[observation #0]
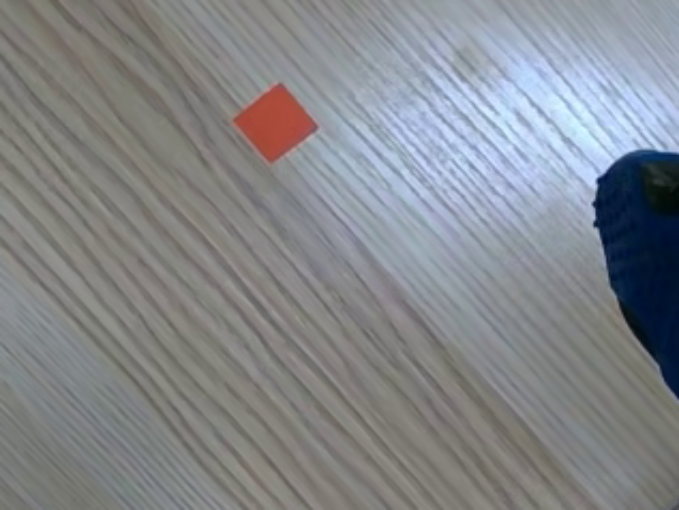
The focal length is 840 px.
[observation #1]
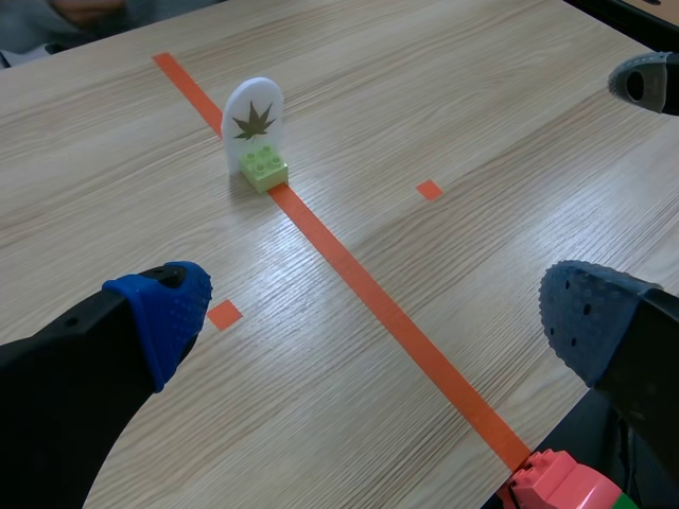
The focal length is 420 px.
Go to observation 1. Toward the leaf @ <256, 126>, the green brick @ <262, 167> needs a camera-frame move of 0.00 m to the left, 0.03 m up and 0.01 m back.
